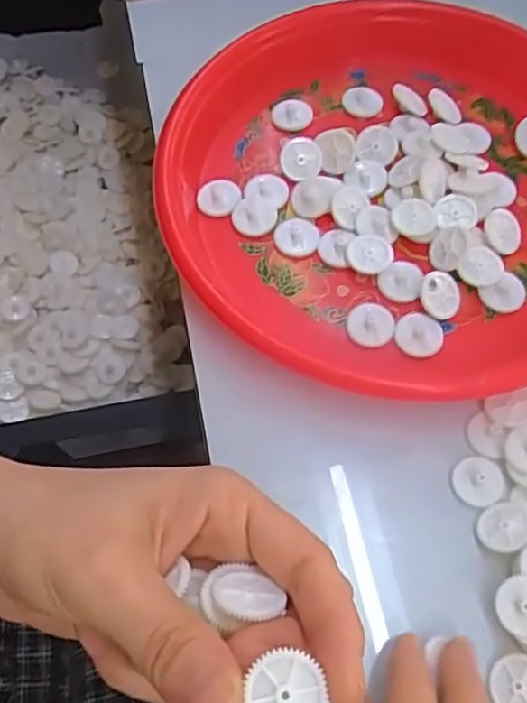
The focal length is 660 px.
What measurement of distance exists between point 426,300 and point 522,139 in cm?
12.1

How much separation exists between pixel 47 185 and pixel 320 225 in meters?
0.346

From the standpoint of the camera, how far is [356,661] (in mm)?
170

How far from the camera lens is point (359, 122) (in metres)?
0.348

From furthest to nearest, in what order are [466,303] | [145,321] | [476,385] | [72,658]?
[145,321] > [72,658] > [466,303] > [476,385]

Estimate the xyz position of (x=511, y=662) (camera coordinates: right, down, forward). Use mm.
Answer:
(90, 113, 234)

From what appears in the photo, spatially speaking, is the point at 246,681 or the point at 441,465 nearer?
the point at 246,681

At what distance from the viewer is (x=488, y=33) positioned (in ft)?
1.100

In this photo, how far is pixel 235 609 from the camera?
0.628ft

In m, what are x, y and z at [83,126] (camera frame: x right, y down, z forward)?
(-0.167, -0.209, 0.621)

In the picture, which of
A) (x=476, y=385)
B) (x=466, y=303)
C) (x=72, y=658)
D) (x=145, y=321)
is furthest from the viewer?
(x=145, y=321)

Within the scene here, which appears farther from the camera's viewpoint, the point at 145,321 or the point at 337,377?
the point at 145,321

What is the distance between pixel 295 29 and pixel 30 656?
1.150 ft

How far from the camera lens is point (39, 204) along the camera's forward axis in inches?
22.31

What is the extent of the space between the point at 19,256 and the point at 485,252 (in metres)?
0.384

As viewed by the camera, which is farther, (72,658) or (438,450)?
(72,658)

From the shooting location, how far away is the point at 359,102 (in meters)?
0.361

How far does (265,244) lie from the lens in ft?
1.059

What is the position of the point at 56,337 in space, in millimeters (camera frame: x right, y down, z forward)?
(-155, -11, 501)

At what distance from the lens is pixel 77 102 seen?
638 millimetres

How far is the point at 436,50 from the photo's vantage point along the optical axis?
1.152 feet

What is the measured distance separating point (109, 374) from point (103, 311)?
0.054 meters

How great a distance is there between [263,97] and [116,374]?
0.221m
